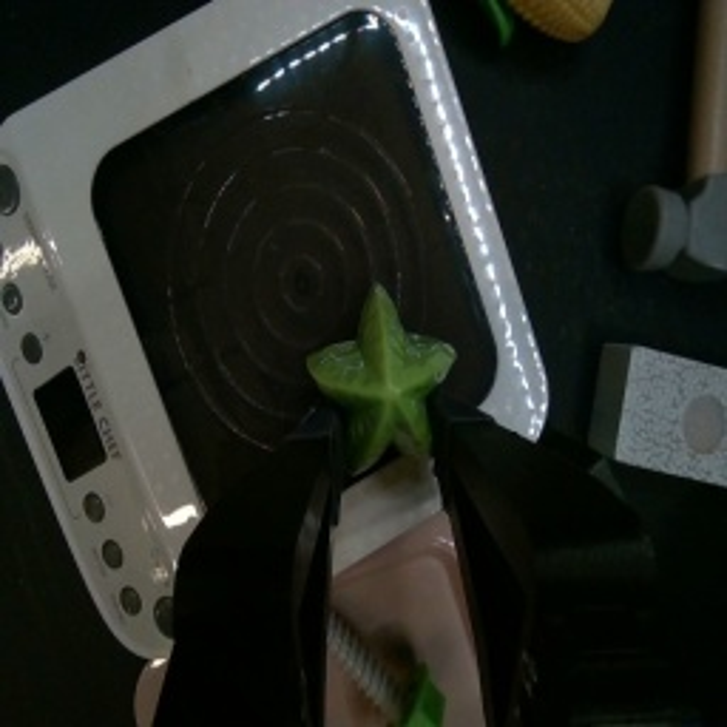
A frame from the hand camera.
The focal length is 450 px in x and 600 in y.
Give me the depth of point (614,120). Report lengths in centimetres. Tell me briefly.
Approximately 19.6 centimeters.
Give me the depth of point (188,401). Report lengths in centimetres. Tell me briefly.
Approximately 15.6 centimeters.
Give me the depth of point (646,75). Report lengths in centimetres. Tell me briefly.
Approximately 19.6 centimeters.
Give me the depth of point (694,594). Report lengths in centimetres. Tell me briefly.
Approximately 20.6 centimeters.
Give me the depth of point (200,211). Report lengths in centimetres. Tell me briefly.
Approximately 15.5 centimeters.
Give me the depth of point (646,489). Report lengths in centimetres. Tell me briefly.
Approximately 20.3 centimeters.
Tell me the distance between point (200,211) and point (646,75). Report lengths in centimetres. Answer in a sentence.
The distance is about 19.5 centimeters.
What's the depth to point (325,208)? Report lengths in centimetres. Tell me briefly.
15.9 centimeters from the camera.
